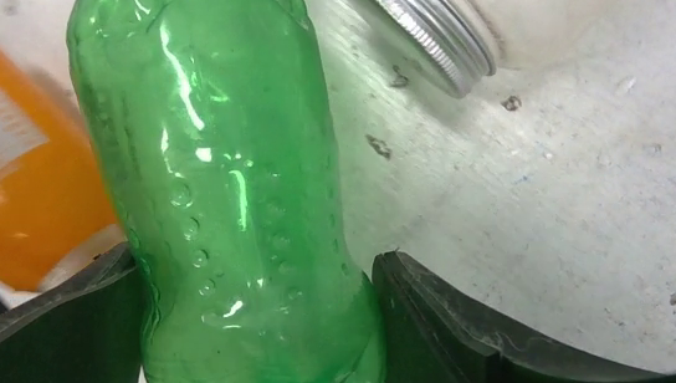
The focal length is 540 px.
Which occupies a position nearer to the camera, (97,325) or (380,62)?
(97,325)

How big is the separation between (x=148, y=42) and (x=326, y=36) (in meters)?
0.100

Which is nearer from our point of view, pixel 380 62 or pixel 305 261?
pixel 305 261

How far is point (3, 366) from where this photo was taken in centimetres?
6.5

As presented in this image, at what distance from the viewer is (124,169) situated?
10.9cm

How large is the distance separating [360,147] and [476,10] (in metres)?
0.070

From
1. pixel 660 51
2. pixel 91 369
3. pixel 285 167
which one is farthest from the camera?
pixel 660 51

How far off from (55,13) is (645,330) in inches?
9.75

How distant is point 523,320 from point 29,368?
154 millimetres

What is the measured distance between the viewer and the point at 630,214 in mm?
176

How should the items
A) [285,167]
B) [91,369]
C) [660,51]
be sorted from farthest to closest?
[660,51] > [285,167] > [91,369]

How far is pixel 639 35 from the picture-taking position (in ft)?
0.574

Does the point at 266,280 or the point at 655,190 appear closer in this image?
the point at 266,280

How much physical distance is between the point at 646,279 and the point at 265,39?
0.458 feet

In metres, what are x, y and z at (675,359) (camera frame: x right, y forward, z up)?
(0.101, 0.175, -0.051)

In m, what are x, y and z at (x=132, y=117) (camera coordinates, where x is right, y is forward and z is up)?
(-0.042, 0.105, 0.015)

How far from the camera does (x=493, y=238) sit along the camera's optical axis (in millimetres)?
184

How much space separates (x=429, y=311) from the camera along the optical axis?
4.02 inches

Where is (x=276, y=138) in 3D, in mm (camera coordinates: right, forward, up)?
(-13, 113, 11)

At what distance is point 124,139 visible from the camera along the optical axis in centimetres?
10.7

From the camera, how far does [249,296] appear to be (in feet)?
0.366

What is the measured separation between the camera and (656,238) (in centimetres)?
17.5
